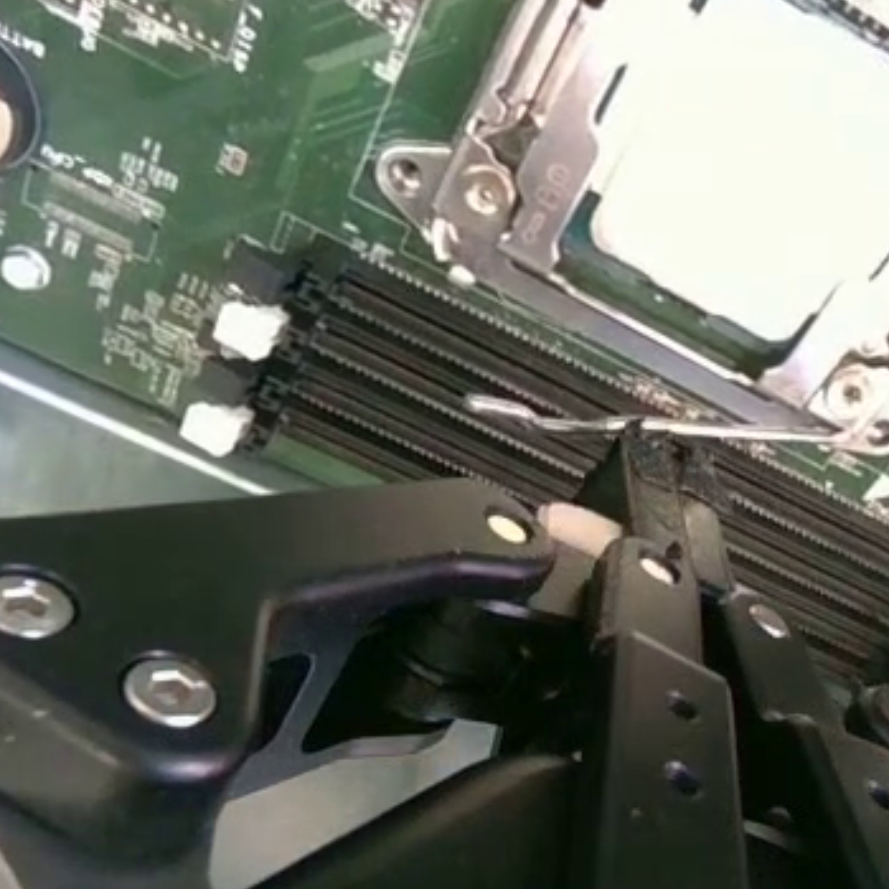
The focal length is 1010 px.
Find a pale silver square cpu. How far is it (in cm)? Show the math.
Pixel: (775, 156)
Opposite edges: (690, 304), (847, 36)
Apparent span = √((847 − 690)² + (304 − 36)²) = 311 px
Actual span ≈ 4.3 cm
Depth = focal length × actual span / apparent span = 1010 × 4.3 / 311 = 14.0 cm
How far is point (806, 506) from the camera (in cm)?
18.9
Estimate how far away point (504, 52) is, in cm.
14.4
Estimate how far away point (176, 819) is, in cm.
6.8
